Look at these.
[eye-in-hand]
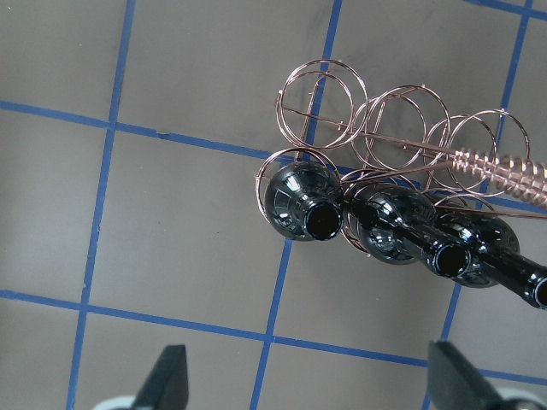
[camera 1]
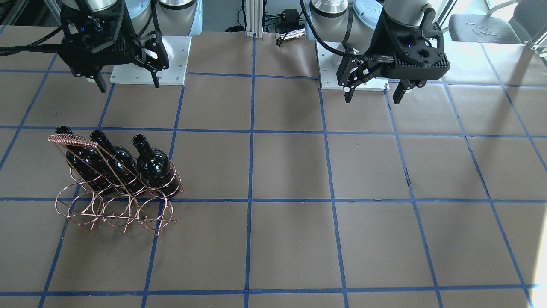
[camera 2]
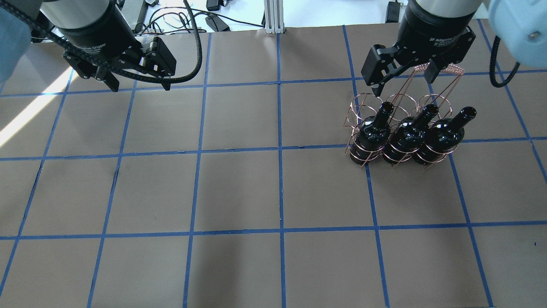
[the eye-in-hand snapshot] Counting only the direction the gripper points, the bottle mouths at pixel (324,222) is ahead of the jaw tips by 3.9 inches.
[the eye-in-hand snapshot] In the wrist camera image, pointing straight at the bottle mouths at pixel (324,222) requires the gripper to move up.
